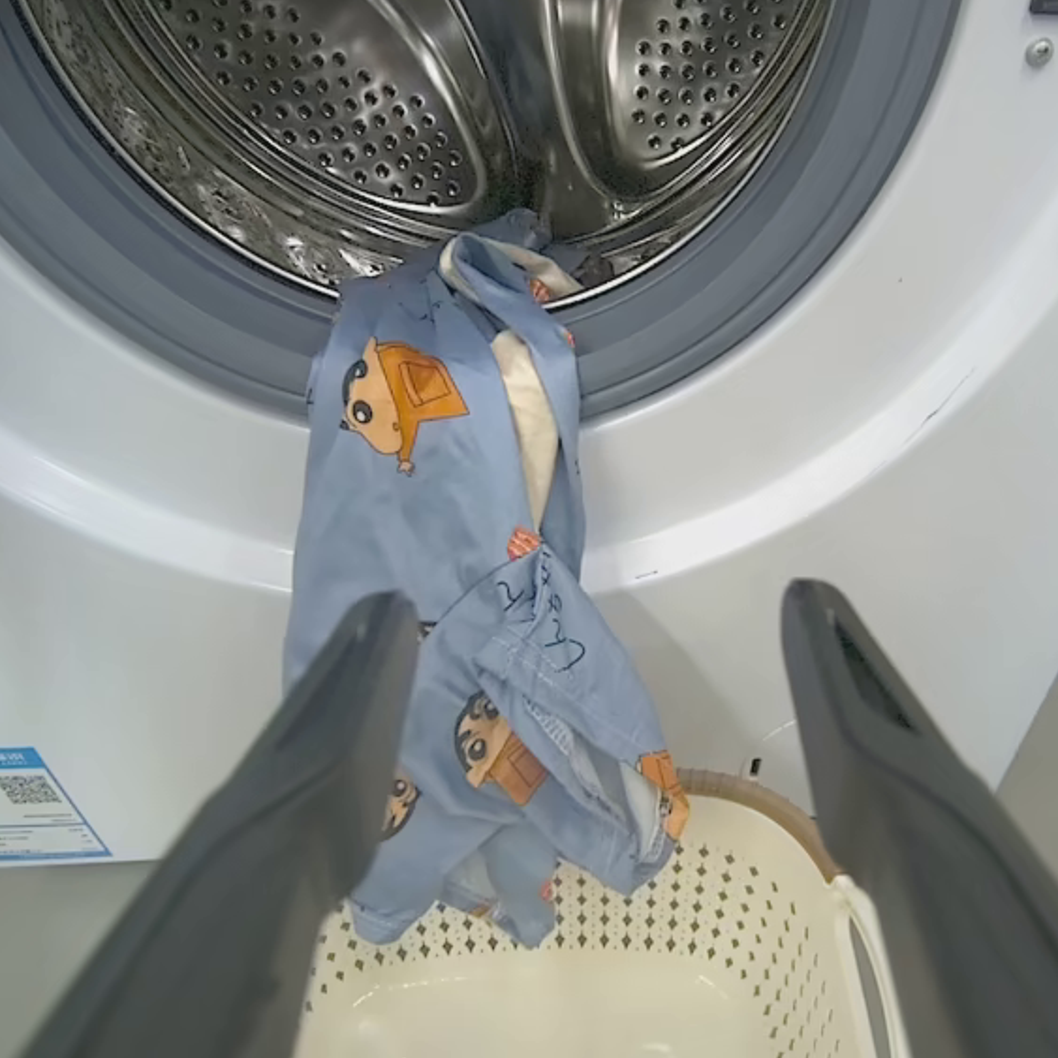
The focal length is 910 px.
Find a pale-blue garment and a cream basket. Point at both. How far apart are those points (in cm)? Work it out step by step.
Pale-blue garment: at (414, 483), depth ≈ 32.0 cm
Cream basket: at (690, 981), depth ≈ 45.4 cm
Difference in the image plane ≈ 27.6 cm
Depth difference = 45.4 - 32.0 = 13.4 cm
Distance = √(difference in the image plane² + depth difference²) = √(27.6² + 13.4²) = 30.7 cm
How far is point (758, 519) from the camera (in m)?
0.372
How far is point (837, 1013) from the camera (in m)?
0.363
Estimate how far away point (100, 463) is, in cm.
33.6
